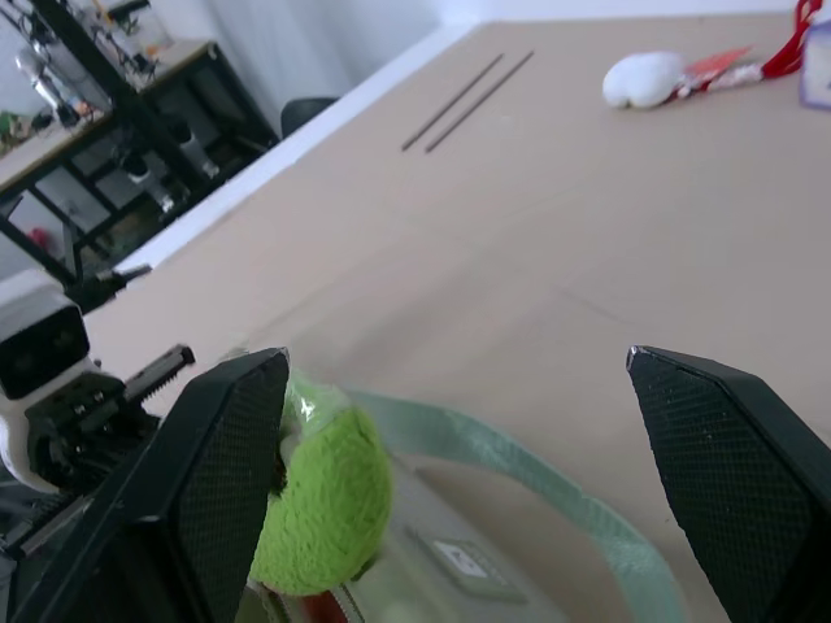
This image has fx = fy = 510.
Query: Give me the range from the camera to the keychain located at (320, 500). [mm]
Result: Depth: 104 mm.
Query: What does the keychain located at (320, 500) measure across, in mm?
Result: 24 mm wide.
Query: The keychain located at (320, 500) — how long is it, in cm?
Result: Around 4 cm long.
